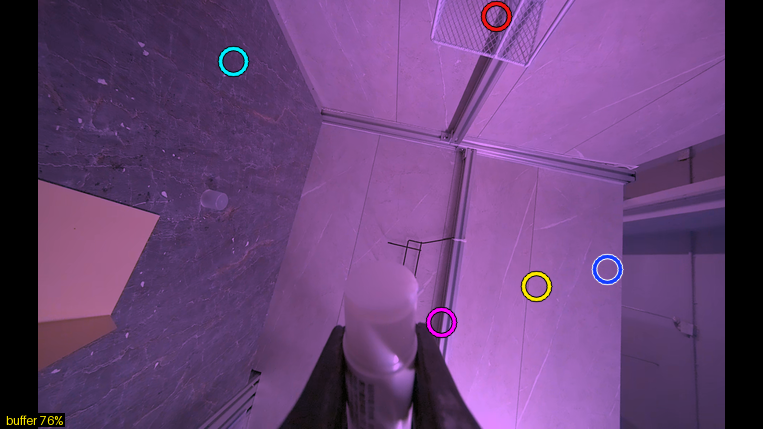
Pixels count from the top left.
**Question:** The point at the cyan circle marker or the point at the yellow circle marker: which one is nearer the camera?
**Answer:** the point at the cyan circle marker

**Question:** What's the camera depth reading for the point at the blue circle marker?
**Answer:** approx. 67.4 cm

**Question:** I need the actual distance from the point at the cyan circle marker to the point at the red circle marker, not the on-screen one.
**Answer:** approx. 37.9 cm

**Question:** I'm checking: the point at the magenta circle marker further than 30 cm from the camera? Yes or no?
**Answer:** yes

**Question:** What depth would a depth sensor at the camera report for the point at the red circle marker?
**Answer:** approx. 31.6 cm

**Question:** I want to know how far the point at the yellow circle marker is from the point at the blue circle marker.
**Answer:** approx. 20.5 cm

